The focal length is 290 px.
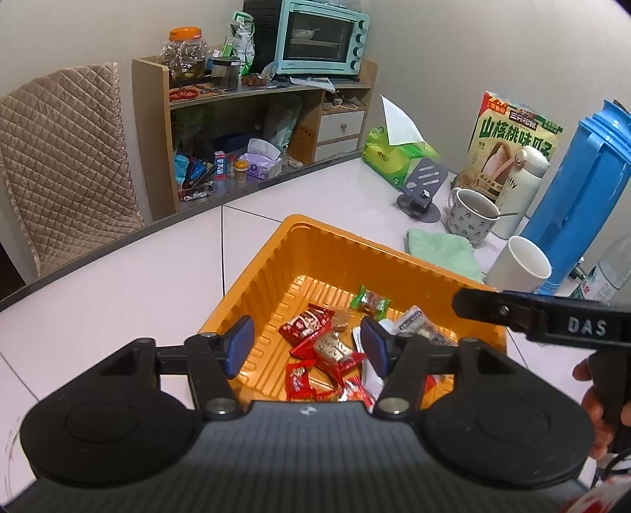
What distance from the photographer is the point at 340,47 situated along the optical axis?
3.283 ft

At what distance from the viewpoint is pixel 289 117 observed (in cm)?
109.9

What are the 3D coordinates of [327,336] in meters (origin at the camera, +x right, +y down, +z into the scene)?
(0.019, 0.083, 0.270)

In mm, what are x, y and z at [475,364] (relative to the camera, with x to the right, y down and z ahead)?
(49, 34, 71)

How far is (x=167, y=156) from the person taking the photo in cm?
74.7

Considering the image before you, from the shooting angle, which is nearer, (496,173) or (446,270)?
(446,270)

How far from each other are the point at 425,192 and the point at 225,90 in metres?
0.658

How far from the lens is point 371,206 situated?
505mm

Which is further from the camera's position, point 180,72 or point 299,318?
point 180,72

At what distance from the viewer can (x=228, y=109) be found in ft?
3.829

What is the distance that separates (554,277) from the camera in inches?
14.78

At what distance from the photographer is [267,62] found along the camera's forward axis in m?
0.896

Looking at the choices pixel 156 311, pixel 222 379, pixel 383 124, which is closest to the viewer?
pixel 222 379

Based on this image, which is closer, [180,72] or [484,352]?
[484,352]

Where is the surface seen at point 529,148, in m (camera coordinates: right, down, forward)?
(0.402, -0.184, 0.398)

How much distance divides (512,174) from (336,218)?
35.0 centimetres

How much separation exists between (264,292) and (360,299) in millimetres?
110

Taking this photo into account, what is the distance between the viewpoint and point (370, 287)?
342mm

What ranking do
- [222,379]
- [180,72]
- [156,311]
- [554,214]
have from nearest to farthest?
[222,379]
[156,311]
[554,214]
[180,72]

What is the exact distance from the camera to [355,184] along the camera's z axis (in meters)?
0.549

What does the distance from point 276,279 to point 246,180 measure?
82.1 cm

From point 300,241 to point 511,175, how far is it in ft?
1.387

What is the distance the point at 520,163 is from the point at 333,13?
887 millimetres
